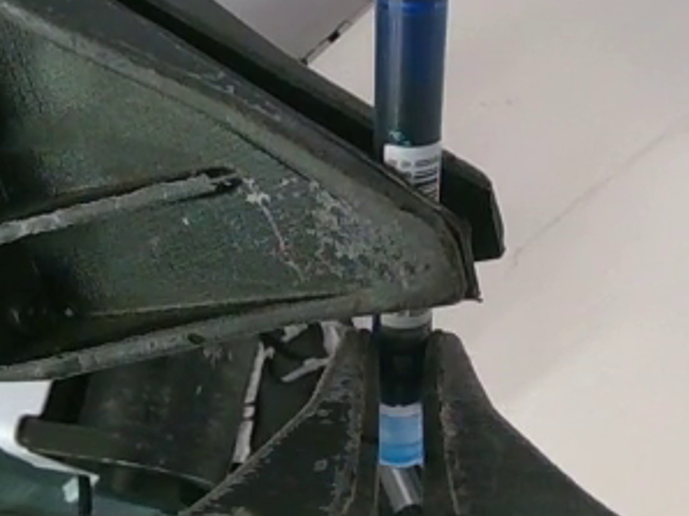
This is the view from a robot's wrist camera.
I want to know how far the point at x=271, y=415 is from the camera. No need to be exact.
42 cm.
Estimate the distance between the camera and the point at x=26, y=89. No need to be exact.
14 cm.
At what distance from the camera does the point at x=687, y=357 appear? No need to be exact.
37 cm.
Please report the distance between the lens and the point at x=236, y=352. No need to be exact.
37 cm.
